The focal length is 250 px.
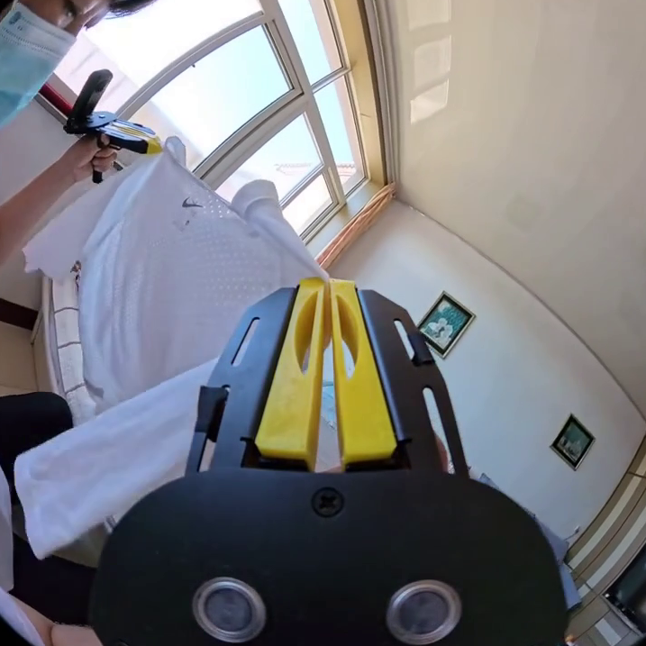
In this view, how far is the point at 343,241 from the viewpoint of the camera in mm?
2711

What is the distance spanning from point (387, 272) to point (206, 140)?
216.5 centimetres

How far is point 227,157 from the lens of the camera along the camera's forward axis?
1566mm

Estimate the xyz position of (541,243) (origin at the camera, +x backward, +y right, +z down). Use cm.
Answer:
(-170.6, 200.0, -71.0)

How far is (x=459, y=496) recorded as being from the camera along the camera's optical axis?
4.4cm

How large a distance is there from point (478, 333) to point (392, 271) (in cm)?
115.6

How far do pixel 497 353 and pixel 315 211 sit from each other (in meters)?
2.531

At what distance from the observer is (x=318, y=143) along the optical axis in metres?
1.940

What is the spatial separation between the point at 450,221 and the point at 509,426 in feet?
7.563

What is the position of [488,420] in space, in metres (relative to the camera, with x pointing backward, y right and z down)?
(-2.077, 1.632, 0.980)

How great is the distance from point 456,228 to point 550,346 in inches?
67.69

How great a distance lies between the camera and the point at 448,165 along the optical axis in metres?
1.892

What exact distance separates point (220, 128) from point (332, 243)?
161.8 centimetres

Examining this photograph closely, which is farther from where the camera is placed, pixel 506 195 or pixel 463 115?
pixel 506 195

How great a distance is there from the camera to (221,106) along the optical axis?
129.6cm

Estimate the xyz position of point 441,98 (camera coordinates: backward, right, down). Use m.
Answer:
(-1.335, 0.895, -1.718)

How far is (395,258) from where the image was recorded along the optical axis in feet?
8.954

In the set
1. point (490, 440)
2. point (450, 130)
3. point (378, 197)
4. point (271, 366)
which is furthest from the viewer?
point (378, 197)

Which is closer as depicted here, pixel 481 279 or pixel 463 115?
pixel 463 115

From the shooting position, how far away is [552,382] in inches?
77.72

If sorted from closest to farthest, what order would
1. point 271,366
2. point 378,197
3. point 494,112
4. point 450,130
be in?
point 271,366 → point 494,112 → point 450,130 → point 378,197

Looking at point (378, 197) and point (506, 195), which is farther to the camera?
point (378, 197)

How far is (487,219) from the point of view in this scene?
2055 mm
